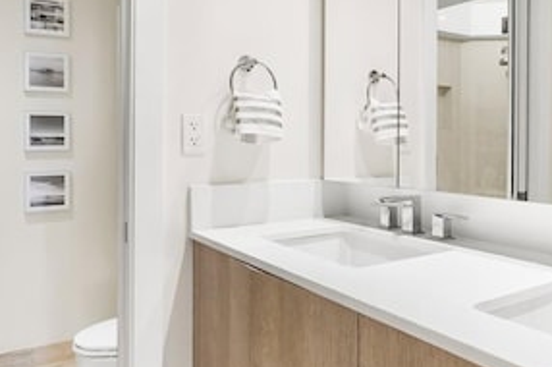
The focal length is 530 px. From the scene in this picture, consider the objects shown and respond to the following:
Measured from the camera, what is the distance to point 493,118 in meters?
1.41

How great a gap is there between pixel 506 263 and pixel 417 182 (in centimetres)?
52

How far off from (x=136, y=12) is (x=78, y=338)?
1.30 meters

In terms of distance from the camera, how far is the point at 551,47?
1.24 m

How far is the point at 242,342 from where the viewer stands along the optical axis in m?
1.34

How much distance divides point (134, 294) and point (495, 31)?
1.26 metres

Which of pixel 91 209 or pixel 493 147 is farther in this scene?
pixel 91 209

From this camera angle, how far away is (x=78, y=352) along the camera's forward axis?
210cm

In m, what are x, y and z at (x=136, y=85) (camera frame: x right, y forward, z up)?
(-0.40, 1.56, 0.29)

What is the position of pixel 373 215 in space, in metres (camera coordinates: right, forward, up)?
(0.34, 1.80, -0.11)

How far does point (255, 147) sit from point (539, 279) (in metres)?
1.02

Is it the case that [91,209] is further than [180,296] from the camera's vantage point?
Yes

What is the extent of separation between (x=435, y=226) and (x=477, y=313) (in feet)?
2.31

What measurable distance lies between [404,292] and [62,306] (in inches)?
103

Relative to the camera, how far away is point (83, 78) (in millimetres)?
3063

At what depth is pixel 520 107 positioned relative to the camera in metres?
1.32

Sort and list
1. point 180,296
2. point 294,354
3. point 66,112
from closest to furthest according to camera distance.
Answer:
point 294,354 < point 180,296 < point 66,112

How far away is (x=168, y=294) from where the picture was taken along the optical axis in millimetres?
1639

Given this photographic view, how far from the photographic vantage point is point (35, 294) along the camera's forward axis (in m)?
3.03

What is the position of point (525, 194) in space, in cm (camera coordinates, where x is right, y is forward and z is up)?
(65, 131, -3)

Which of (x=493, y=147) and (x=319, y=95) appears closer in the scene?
(x=493, y=147)

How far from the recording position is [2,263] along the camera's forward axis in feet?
9.64

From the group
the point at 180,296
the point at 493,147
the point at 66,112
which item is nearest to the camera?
the point at 493,147
